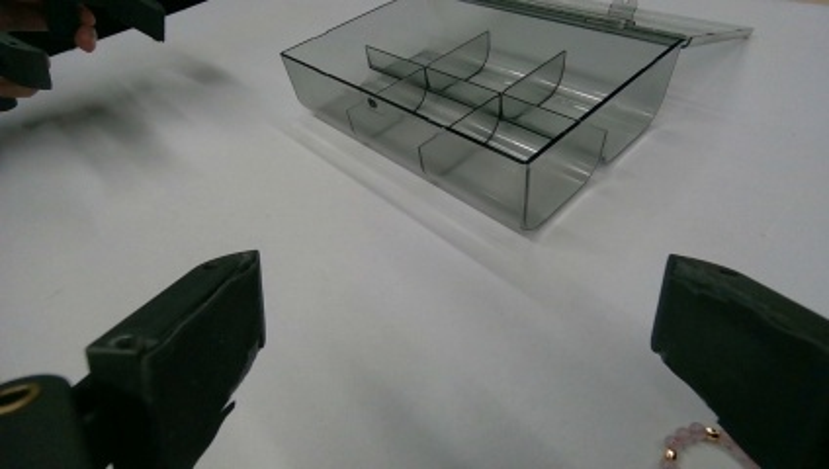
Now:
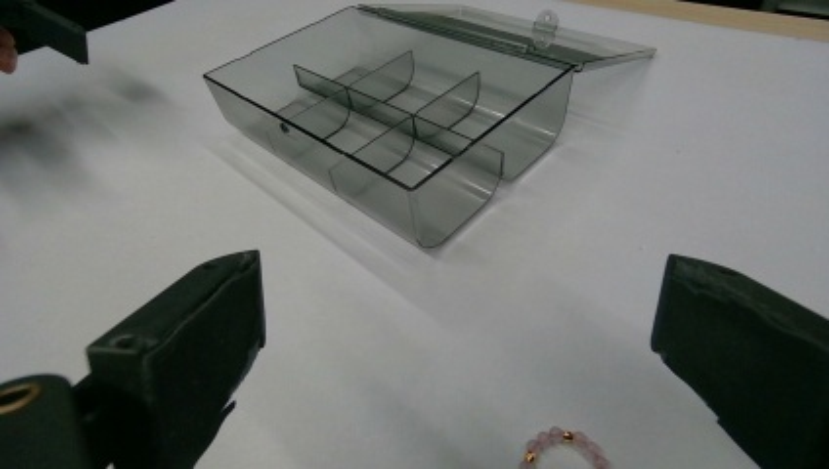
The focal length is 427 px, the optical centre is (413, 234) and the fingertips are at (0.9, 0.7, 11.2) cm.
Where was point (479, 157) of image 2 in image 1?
[578, 136]
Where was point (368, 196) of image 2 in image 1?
[457, 176]
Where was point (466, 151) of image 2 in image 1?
[575, 126]
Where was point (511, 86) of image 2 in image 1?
[596, 68]
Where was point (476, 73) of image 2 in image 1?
[562, 52]
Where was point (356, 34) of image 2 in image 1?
[427, 15]
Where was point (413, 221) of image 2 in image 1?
[525, 197]
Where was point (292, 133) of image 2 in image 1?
[379, 107]
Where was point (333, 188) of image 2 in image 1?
[419, 167]
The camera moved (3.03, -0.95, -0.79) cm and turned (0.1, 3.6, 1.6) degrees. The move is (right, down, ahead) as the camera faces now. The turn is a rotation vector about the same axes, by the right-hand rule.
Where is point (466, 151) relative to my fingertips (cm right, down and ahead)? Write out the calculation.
Same point in image 1: (575, 126)
Lens distortion: small
Without the rotation = (575, 126) rotated by (-0.1, -3.6, -1.6) degrees = (542, 125)
Parallax in x = 542 - 466 = 76 px
Pixels from centre = 542 - 413 = 129 px
Depth = (focal length × move right - pixels from centre × move ahead) / parallax = (427 × 3.03 - 129 × (-0.79)) / 76 = (1293.81 - (-101.91)) / 76 = 1395.72 / 76 = 18.4 cm
Right of the camera = (x - centre x) × depth / focal length = (466 - 413) × 18.4 / 427 = 2.3 cm
Down from the camera = (y - centre y) × depth / focal length = (151 - 234) × 18.4 / 427 = -3.6 cm
Offset = (right, down, depth) - fingertips = (2.3, -3.6, 18.4) - (0.9, 0.7, 11.2) = (1.4, -4.3, 7.2) cm
Between the fingers? no
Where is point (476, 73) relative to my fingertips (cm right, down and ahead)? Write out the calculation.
Same point in image 1: (562, 52)
Lens distortion: small
Without the rotation = (562, 52) rotated by (-0.1, -3.6, -1.6) degrees = (527, 53)
Parallax in x = 527 - 476 = 51 px
Pixels from centre = 527 - 413 = 114 px
Depth = (focal length × move right - pixels from centre × move ahead) / parallax = (427 × 3.03 - 114 × (-0.79)) / 51 = (1293.81 - (-90.06)) / 51 = 1383.87 / 51 = 27.1 cm
Right of the camera = (x - centre x) × depth / focal length = (476 - 413) × 27.1 / 427 = 4.0 cm
Down from the camera = (y - centre y) × depth / focal length = (73 - 234) × 27.1 / 427 = -10.2 cm
Offset = (right, down, depth) - fingertips = (4.0, -10.2, 27.1) - (0.9, 0.7, 11.2) = (3.1, -10.9, 15.9) cm
Between the fingers? no
